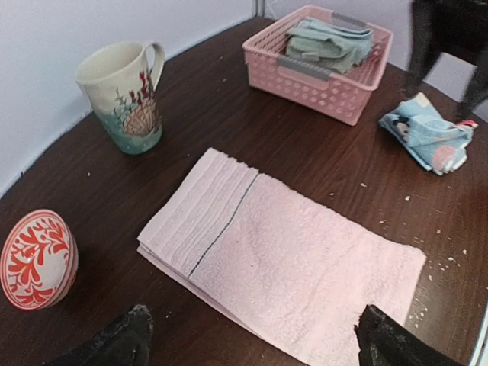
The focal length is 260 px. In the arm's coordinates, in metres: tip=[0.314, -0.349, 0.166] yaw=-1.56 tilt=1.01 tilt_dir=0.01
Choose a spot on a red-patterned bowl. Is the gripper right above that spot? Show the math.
Red-patterned bowl: pixel (37, 260)
Spot straight below the gripper: (253, 333)
Offset right in the picture ≈ -0.266 m
Offset up in the picture ≈ 0.048 m
Picture right, in the arm's axes = (cos(yaw), sin(yaw)) = (cos(-1.56), sin(-1.56)) = (0.011, -1.000)
Picture up, in the arm's axes = (-sin(yaw), cos(yaw)) = (1.000, 0.011)
Move = offset right × picture right + offset up × picture up = -0.266 × (0.011, -1.000) + 0.048 × (1.000, 0.011) = (0.045, 0.267) m
Goal = tip + move = (0.314, -0.349) + (0.045, 0.267) = (0.359, -0.082) m
Distance to move = √(0.045² + 0.267²) = 0.271 m
Lined up (within 0.02 m)? 0.271 ≥ 0.02, so no
